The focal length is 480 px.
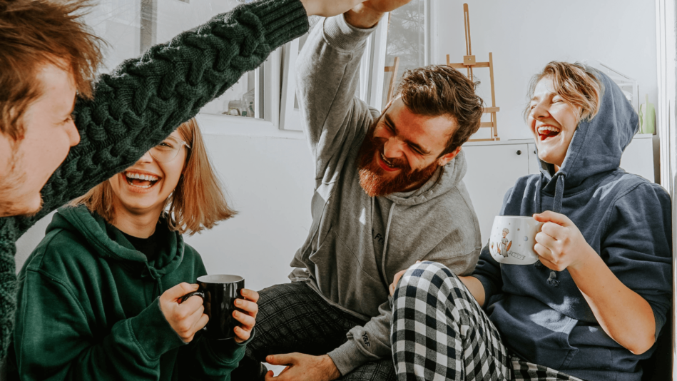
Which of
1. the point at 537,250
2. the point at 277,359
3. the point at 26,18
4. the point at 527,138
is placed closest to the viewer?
the point at 26,18

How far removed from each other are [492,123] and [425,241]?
2215 mm

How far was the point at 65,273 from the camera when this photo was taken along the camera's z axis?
0.87m

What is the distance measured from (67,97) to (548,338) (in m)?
1.06

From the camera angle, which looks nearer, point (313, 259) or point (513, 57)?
point (313, 259)

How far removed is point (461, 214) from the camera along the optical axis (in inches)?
54.0

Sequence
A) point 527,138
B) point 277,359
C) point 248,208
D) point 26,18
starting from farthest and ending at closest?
point 527,138, point 248,208, point 277,359, point 26,18

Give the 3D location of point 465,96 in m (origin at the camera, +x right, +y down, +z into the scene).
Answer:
(0.36, -0.27, 1.37)

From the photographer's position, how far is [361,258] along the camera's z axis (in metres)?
1.34

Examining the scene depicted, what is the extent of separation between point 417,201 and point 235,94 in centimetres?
81

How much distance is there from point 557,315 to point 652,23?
298 centimetres

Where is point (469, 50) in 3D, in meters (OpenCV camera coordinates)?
(0.94, -1.00, 3.41)

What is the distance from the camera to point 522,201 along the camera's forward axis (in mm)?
1333

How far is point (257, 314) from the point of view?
139 cm

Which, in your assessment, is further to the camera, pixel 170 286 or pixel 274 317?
pixel 274 317

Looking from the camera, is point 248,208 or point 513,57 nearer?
point 248,208

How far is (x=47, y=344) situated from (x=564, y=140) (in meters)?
1.23

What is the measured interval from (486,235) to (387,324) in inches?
75.5

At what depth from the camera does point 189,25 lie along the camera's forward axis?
1.49 meters

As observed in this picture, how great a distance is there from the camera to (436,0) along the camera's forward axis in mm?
3642

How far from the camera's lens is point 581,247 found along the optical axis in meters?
0.96

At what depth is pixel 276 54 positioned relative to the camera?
6.24 feet

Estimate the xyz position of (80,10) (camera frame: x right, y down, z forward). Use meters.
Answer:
(-0.35, -0.24, 0.65)
